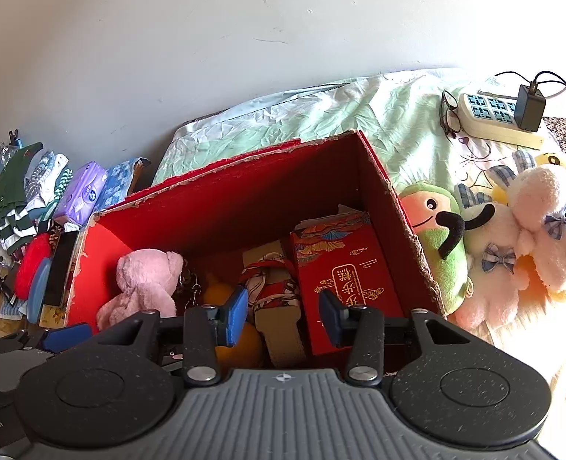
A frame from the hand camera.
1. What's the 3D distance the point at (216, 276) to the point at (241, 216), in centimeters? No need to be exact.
8
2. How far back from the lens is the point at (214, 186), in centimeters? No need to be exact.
25
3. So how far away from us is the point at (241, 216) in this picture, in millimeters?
283
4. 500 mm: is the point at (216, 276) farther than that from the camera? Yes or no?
no
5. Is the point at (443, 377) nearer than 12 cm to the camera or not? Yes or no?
yes
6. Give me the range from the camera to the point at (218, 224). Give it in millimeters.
289
